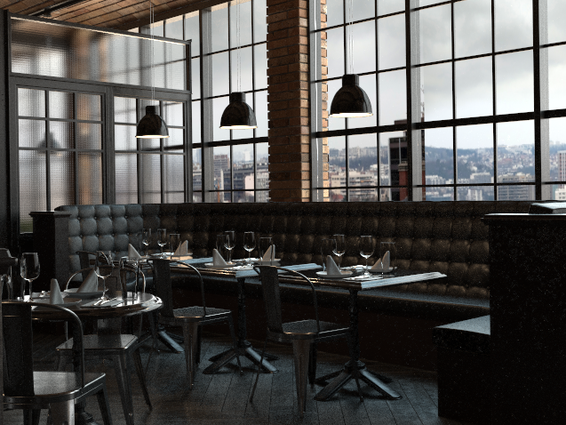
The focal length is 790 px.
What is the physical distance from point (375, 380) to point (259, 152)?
399cm

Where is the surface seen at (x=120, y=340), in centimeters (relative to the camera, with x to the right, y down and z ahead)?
(-93, 73, 451)

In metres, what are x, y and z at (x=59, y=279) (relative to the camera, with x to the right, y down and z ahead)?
(-2.08, 0.62, 7.37)

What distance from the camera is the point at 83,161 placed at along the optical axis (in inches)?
321

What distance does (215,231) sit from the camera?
807 centimetres

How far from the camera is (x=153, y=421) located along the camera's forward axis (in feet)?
14.7

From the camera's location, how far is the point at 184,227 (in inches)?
321

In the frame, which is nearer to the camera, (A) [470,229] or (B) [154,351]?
(A) [470,229]

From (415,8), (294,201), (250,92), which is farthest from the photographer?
(250,92)

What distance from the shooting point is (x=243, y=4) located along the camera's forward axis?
28.3 ft

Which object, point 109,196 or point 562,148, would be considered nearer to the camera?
point 562,148

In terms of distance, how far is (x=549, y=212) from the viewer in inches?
157

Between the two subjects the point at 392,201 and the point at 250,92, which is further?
the point at 250,92

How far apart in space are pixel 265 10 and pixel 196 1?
1098 mm

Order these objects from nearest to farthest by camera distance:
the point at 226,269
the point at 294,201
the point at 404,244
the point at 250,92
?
1. the point at 226,269
2. the point at 404,244
3. the point at 294,201
4. the point at 250,92

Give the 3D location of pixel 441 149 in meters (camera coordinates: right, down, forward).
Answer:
(1.38, -0.55, 6.85)

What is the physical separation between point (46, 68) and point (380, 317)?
427 cm

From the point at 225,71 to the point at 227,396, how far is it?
4.75 m

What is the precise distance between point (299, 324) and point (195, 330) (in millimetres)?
801

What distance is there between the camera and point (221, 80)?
893 centimetres

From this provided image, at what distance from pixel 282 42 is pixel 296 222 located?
75.7 inches

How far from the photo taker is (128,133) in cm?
854

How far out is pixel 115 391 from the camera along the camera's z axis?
5198 millimetres
